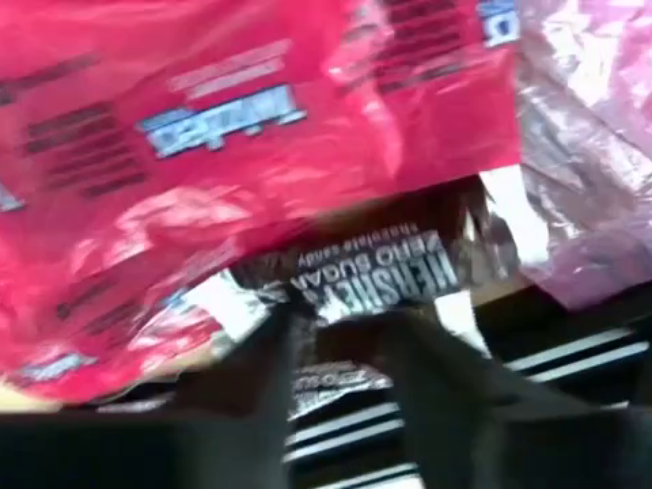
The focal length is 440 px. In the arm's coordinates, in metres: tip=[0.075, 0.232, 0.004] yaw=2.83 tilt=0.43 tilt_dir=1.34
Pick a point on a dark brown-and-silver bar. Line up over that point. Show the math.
Dark brown-and-silver bar: pixel (367, 277)
Where the gripper would land: (348, 319)
Offset right in the picture ≈ 0.003 m
Offset up in the picture ≈ 0.018 m
Picture right, in the arm's axes = (cos(yaw), sin(yaw)) = (cos(2.83), sin(2.83)) = (-0.952, 0.307)
Picture up, in the arm's axes = (-sin(yaw), cos(yaw)) = (-0.307, -0.952)
Move = offset right · picture right + offset up · picture up = 0.003 · (-0.952, 0.307) + 0.018 · (-0.307, -0.952) = (-0.008, -0.016) m
Target = tip + move = (0.075, 0.232) + (-0.008, -0.016) = (0.067, 0.216) m
Length of the move = √((-0.008)² + (-0.016)²) = 0.018 m
Already lined up (within 0.02 m)? 0.018 < 0.02, so yes
